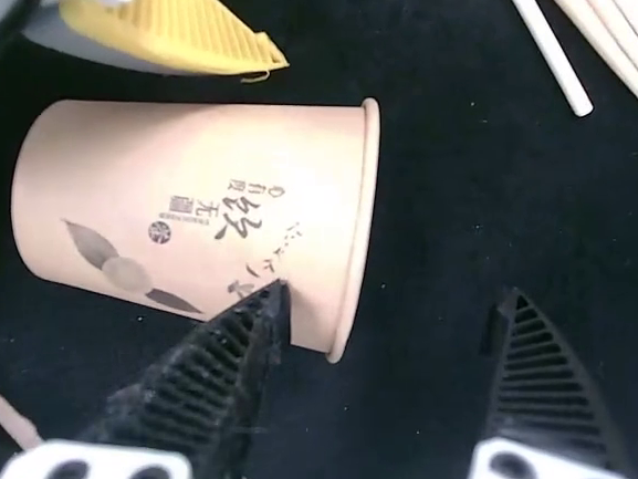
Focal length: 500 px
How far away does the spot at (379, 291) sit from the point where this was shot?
About 188 millimeters.
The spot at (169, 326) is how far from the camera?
The camera is 185 millimeters from the spot at (169, 326).
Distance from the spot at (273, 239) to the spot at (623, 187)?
I'd say 139 millimeters.
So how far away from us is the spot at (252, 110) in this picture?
Its depth is about 141 millimeters.
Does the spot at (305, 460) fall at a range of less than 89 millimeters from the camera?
No
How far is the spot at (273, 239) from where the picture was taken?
127 millimeters, roughly.
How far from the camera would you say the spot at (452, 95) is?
Maybe 174 millimeters.
